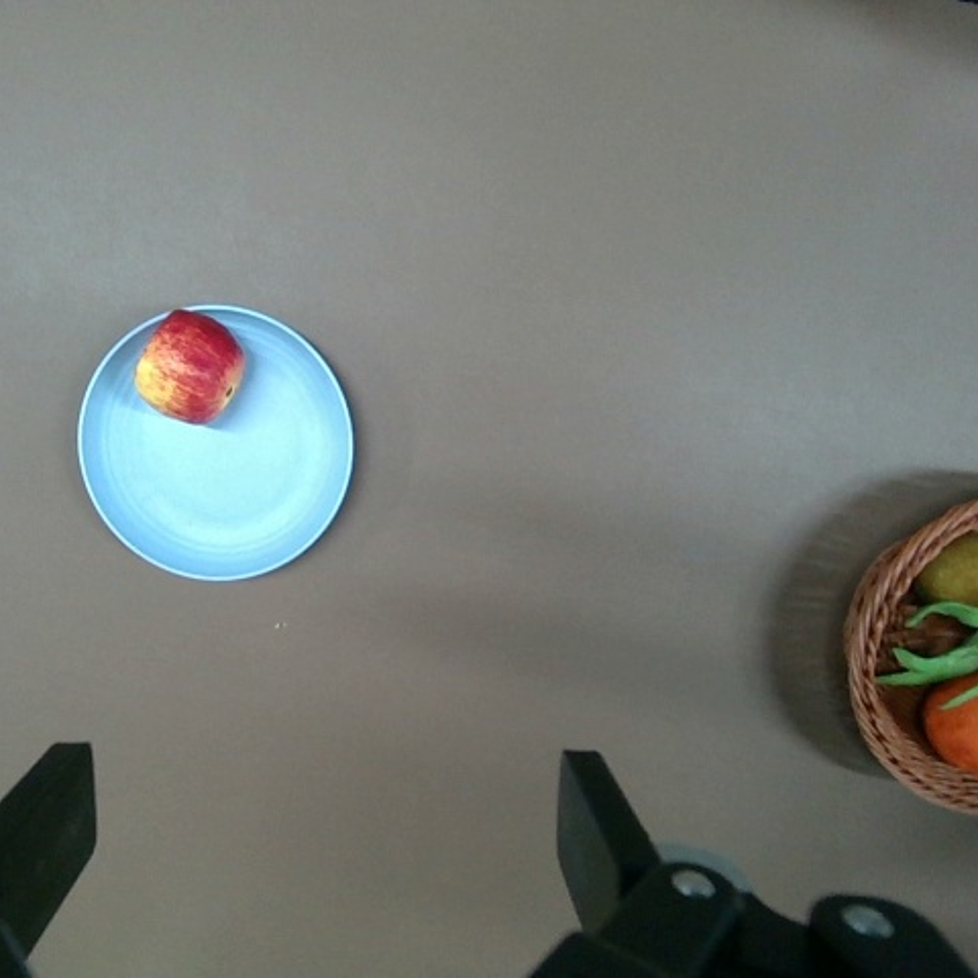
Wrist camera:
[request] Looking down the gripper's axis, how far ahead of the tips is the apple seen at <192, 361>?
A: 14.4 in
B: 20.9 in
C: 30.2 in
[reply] A
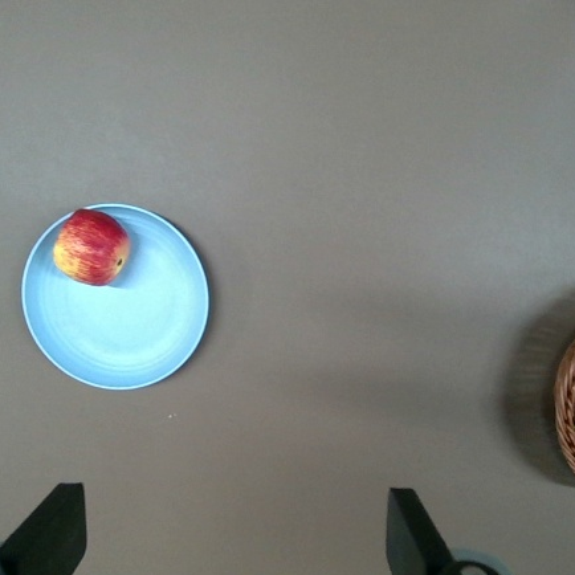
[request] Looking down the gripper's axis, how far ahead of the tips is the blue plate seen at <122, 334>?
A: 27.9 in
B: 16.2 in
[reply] B
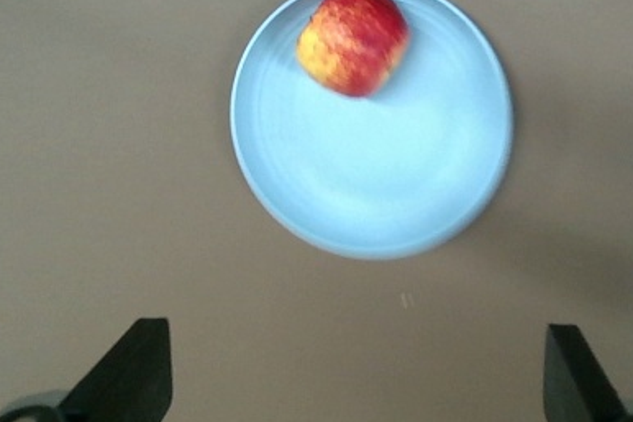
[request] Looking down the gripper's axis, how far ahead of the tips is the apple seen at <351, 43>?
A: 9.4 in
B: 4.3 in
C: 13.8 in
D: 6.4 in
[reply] A
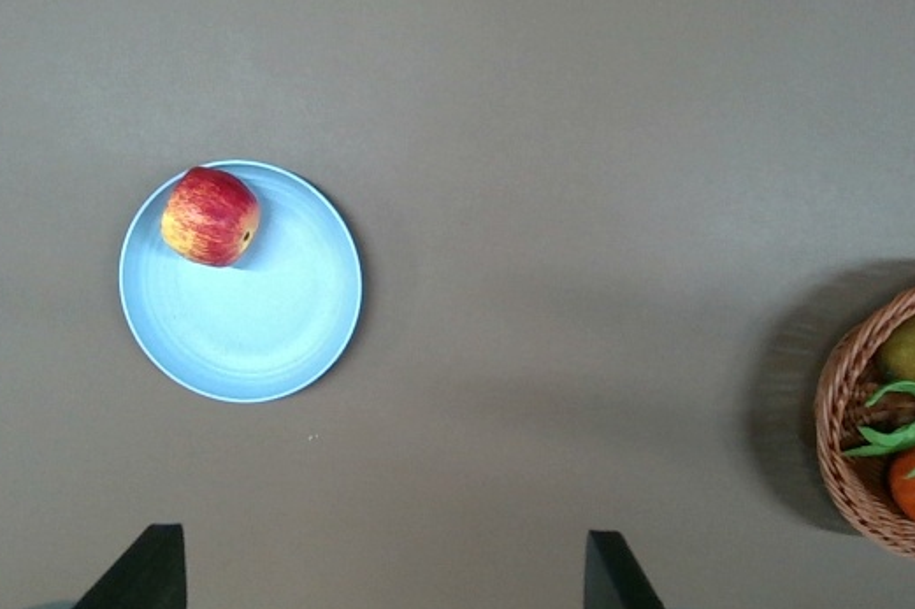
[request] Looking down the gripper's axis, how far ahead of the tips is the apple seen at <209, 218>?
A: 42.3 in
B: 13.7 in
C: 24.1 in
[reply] B
